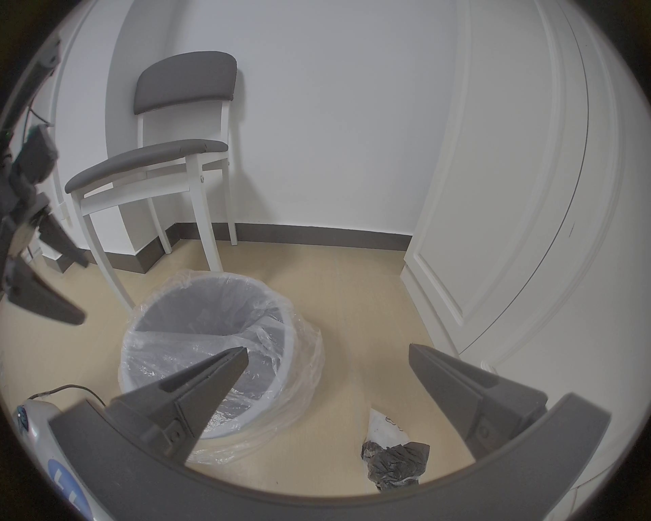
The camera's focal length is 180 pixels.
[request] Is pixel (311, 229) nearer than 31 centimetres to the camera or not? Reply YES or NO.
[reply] NO
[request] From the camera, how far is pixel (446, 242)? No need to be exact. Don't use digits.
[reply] forty-two centimetres
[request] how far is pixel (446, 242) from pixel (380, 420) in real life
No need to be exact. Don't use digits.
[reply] forty-five centimetres
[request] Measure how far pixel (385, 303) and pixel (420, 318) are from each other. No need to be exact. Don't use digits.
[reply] thirteen centimetres
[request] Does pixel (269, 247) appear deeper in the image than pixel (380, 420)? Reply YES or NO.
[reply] YES
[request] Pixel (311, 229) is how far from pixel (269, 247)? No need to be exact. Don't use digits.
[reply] twenty-one centimetres
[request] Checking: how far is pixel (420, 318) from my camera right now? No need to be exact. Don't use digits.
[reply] fifty-three centimetres
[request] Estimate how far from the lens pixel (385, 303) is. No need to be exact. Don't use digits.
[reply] fifty-seven centimetres
